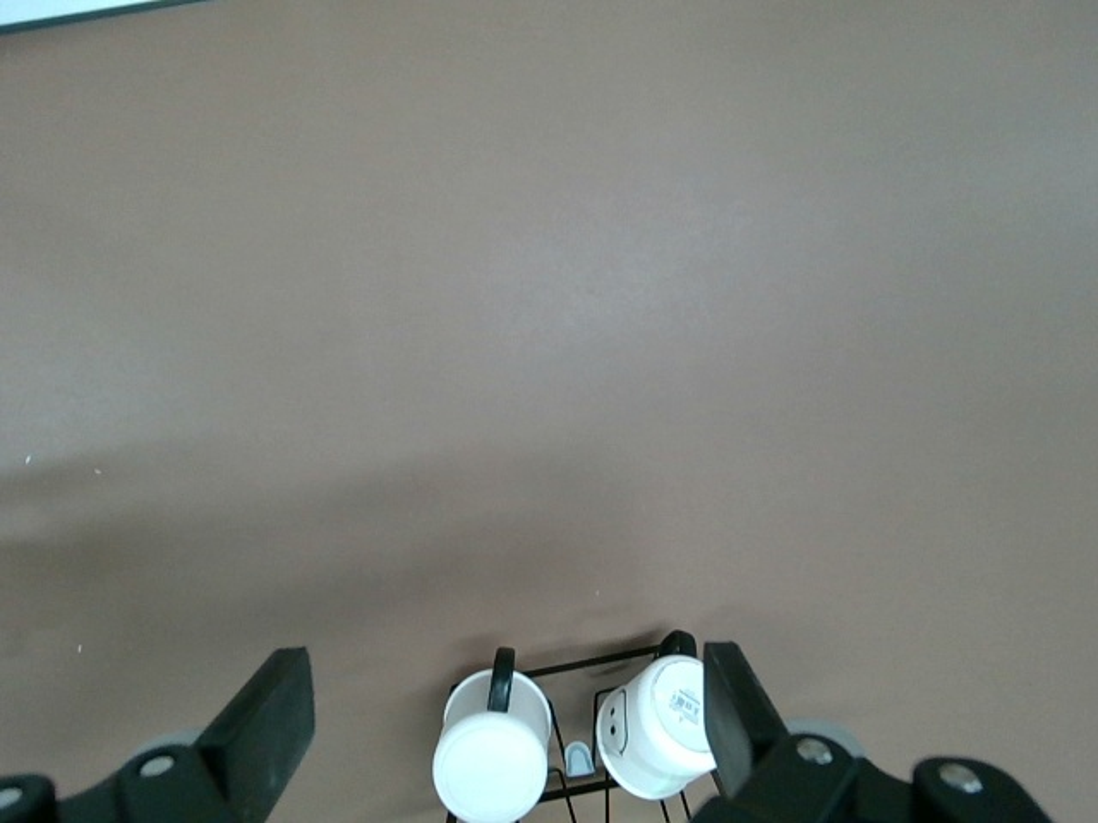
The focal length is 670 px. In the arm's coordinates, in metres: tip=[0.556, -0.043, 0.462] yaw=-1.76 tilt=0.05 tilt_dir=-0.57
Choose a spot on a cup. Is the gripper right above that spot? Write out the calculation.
Cup: at (489, 770)
Where the gripper would land: (527, 445)
Offset right in the picture ≈ -0.030 m
Offset up in the picture ≈ -0.235 m
Picture right, in the arm's axes = (cos(yaw), sin(yaw)) = (cos(-1.76), sin(-1.76)) = (-0.188, -0.982)
Picture up, in the arm's axes = (-sin(yaw), cos(yaw)) = (0.982, -0.188)
Move = offset right × picture right + offset up × picture up = -0.030 × (-0.188, -0.982) + (-0.235) × (0.982, -0.188) = (-0.225, 0.074) m
Goal = tip + move = (0.556, -0.043) + (-0.225, 0.074) = (0.331, 0.031) m
Length of the move = √((-0.225)² + 0.074²) = 0.237 m
Lined up (within 0.02 m)? 0.237 ≥ 0.02, so no
